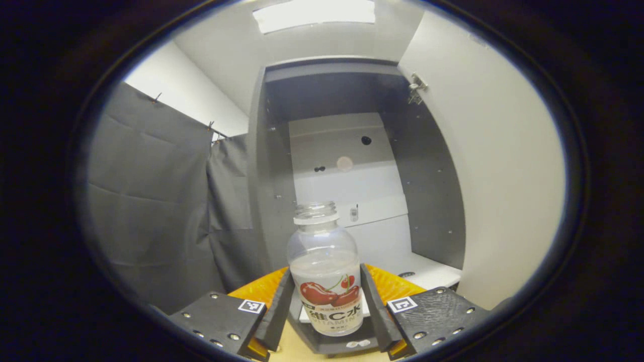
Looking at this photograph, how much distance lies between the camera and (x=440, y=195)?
301 mm

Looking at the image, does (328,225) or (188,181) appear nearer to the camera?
(328,225)

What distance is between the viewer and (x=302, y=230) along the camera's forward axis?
0.12m

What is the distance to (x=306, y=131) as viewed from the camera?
21.69 inches

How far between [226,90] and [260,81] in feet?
7.95

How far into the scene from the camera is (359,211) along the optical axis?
18.91 inches

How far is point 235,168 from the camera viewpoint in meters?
1.05

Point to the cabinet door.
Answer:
[498,166]

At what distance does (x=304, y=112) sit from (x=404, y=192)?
466mm

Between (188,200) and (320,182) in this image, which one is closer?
(320,182)

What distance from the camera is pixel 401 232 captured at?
1.505 feet

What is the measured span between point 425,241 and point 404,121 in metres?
0.40

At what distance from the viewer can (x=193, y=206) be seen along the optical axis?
78.0cm

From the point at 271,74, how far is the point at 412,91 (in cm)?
37.8

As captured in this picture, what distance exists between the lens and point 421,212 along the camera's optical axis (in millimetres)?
390

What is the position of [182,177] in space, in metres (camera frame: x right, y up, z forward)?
(-0.892, 0.040, 0.749)

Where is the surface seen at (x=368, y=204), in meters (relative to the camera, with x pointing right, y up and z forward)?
(0.149, -0.075, 0.484)

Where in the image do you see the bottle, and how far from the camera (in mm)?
(325,279), 100 mm

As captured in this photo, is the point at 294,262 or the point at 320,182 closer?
the point at 294,262

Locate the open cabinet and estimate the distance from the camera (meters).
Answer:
[352, 166], 0.514 meters
